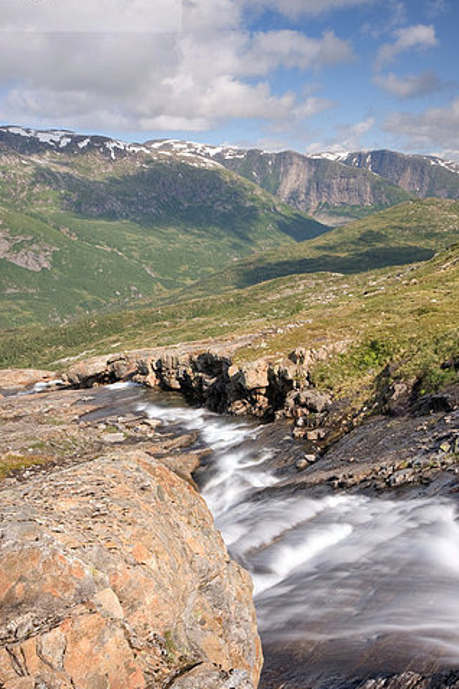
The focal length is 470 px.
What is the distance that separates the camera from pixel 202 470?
4221 centimetres

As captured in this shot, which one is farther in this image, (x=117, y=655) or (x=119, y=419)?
(x=119, y=419)

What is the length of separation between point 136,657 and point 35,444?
40.0 m

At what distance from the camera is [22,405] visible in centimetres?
7693

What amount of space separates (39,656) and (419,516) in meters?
18.8

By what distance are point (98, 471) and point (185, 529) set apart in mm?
3113

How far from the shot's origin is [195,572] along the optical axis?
13.2 meters

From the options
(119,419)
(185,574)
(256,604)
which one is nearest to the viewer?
(185,574)

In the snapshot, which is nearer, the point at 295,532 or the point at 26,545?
the point at 26,545

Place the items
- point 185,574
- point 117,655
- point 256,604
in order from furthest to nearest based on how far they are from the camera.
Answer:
point 256,604 > point 185,574 > point 117,655

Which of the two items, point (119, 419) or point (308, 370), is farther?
point (119, 419)

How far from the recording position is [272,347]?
60125 mm

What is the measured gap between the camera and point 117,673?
356 inches

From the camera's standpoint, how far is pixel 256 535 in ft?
84.9

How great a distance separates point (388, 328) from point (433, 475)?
3270 cm

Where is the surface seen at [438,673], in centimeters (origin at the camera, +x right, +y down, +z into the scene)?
(562, 888, 1212)

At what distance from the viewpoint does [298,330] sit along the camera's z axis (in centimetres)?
6861

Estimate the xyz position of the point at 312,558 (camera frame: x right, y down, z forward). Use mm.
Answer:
(4031, 10373, 22264)

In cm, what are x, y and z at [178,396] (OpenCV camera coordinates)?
(-792, 827, 7377)

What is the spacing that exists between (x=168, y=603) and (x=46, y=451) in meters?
36.3

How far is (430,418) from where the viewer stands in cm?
3218

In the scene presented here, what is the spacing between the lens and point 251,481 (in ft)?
120

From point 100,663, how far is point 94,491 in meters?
4.39
